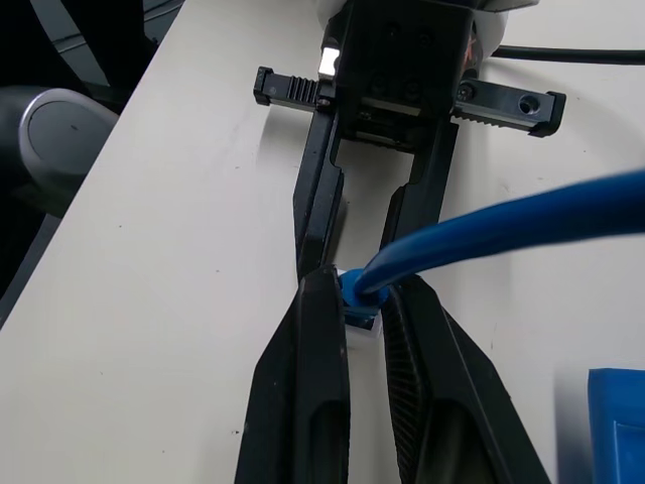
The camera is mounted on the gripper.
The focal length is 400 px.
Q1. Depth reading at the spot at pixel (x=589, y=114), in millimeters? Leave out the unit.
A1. 183

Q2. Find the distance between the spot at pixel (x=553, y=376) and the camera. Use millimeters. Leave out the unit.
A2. 146

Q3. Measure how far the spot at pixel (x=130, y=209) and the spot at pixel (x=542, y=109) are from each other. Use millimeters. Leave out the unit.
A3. 155

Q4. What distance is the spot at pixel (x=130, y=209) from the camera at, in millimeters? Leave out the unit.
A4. 162

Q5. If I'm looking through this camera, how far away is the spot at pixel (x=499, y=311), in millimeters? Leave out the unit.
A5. 153

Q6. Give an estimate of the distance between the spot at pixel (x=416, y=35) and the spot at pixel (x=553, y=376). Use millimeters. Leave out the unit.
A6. 128

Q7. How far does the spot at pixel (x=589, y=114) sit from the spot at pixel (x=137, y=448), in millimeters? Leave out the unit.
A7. 232

